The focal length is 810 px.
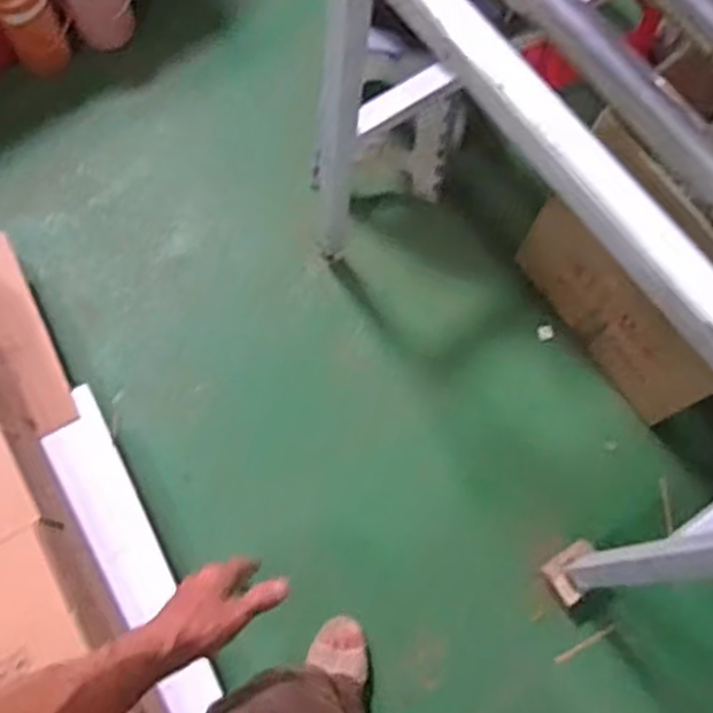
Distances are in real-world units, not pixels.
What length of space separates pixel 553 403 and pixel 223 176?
78.4cm

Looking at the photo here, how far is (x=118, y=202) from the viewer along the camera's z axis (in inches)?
64.47

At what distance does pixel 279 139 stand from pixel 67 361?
0.597 m

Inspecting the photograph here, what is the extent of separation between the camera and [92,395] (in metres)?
1.422

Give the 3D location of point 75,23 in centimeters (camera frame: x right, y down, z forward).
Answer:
(-59.7, -70.8, 163.3)

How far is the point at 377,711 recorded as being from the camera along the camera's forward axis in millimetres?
1419

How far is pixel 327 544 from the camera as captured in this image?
150.7 cm

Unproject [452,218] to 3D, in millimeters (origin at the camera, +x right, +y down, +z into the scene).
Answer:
(191, -280, 1626)

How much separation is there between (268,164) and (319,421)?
518 mm

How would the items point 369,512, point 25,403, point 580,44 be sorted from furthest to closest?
1. point 369,512
2. point 25,403
3. point 580,44

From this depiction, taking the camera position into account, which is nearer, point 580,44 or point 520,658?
point 580,44

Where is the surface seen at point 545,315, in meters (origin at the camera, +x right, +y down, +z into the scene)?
(0.366, -0.084, 1.602)

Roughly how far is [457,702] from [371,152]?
3.331 ft

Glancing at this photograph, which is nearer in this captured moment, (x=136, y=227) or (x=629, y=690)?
(x=629, y=690)

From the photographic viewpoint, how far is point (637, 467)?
1.512 m

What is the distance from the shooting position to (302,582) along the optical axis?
147.7 cm

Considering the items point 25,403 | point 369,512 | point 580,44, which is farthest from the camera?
point 369,512

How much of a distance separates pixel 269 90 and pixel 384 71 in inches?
13.37

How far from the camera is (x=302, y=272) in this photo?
160.6cm

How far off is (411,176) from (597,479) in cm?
67.6

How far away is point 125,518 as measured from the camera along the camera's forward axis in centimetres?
139.4

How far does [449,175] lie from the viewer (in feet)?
5.392

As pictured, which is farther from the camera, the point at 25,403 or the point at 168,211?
the point at 168,211
